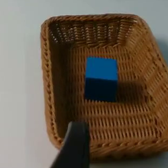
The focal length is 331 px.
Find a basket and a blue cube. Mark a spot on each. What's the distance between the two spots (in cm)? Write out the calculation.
Basket: at (53, 90), depth ~ 48.9 cm
Blue cube: at (101, 78), depth ~ 50.9 cm
Offset in the image plane ~ 7.5 cm
Depth offset = 50.9 - 48.9 = 2.0 cm
Straight-line distance = sqrt(offset in the image plane**2 + depth offset**2) = sqrt(7.5**2 + 2.0**2) = 7.8 cm
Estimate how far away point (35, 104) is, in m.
0.549
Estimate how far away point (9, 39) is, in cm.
67.9
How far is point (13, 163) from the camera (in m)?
0.469
